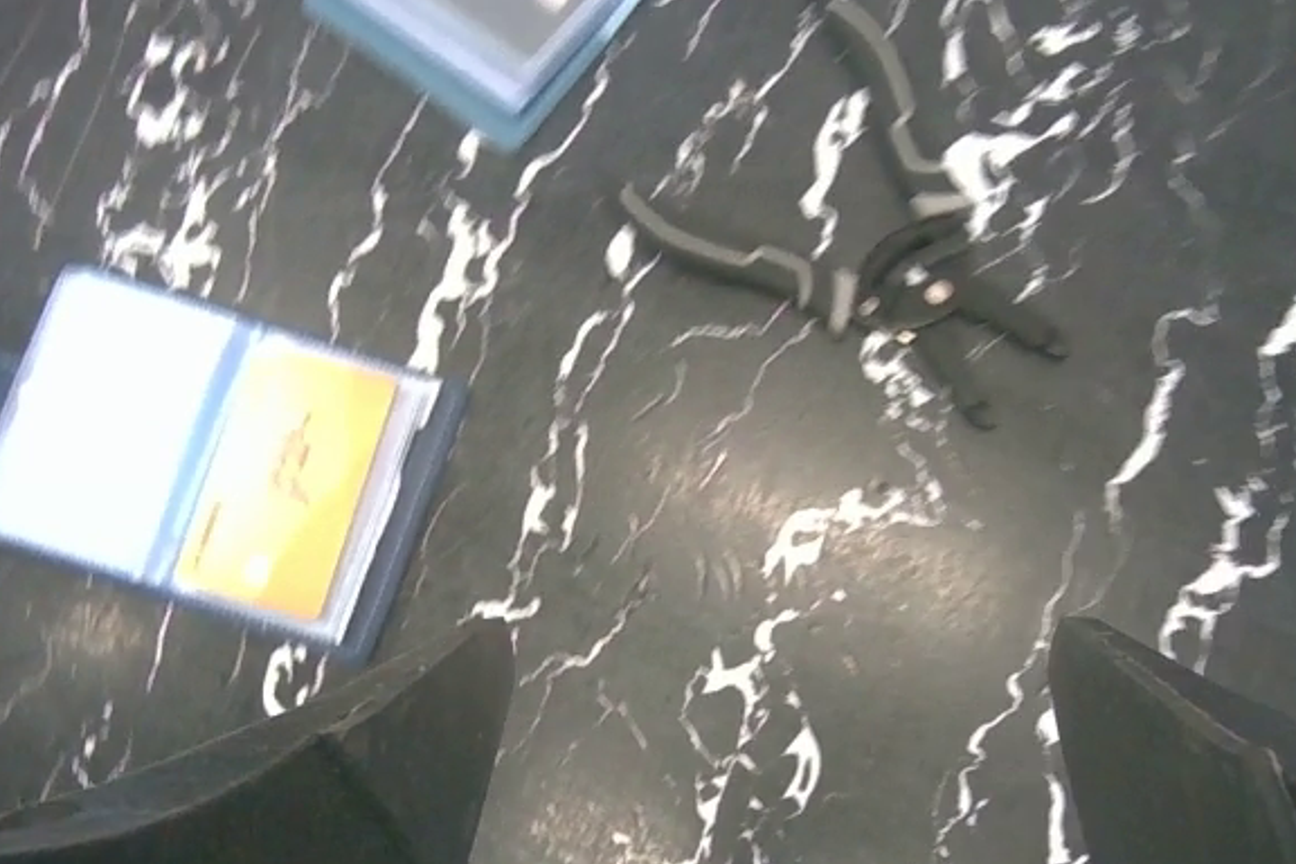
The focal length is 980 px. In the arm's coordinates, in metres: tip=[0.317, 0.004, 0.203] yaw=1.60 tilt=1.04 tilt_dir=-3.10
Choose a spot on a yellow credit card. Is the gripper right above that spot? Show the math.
Yellow credit card: pixel (309, 406)
Where the gripper would land: (789, 660)
Offset right in the picture ≈ -0.165 m
Offset up in the picture ≈ 0.087 m
Picture right, in the arm's axes = (cos(yaw), sin(yaw)) = (cos(1.60), sin(1.60)) = (-0.029, 1.000)
Picture up, in the arm's axes = (-sin(yaw), cos(yaw)) = (-1.000, -0.029)
Move = offset right × picture right + offset up × picture up = -0.165 × (-0.029, 1.000) + 0.087 × (-1.000, -0.029) = (-0.082, -0.168) m
New position = tip + move = (0.317, 0.004) + (-0.082, -0.168) = (0.235, -0.164) m
Distance to move = √((-0.082)² + (-0.168)²) = 0.187 m
Lined up (within 0.02 m)? 0.187 ≥ 0.02, so no
